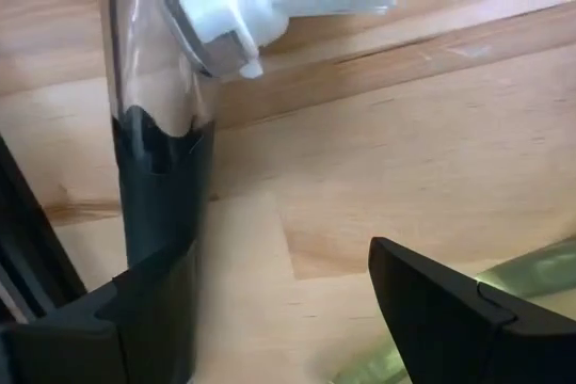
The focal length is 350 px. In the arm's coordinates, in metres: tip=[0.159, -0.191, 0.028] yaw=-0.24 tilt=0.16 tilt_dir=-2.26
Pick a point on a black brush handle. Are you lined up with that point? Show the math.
Black brush handle: pixel (154, 182)
Where the gripper would land: (288, 203)
Gap right in the picture ≈ -0.042 m
Gap up in the picture ≈ 0.022 m
Picture right, in the arm's axes = (cos(yaw), sin(yaw)) = (cos(-0.24), sin(-0.24)) = (0.971, -0.238)
Picture up, in the arm's axes = (-sin(yaw), cos(yaw)) = (0.238, 0.971)
Move = gap right × picture right + gap up × picture up = -0.042 × (0.971, -0.238) + 0.022 × (0.238, 0.971) = (-0.036, 0.031) m
Goal = tip + move = (0.159, -0.191) + (-0.036, 0.031) = (0.123, -0.160) m
Distance to move = √((-0.036)² + 0.031²) = 0.048 m
Lined up (within 0.02 m)? 0.048 ≥ 0.02, so no
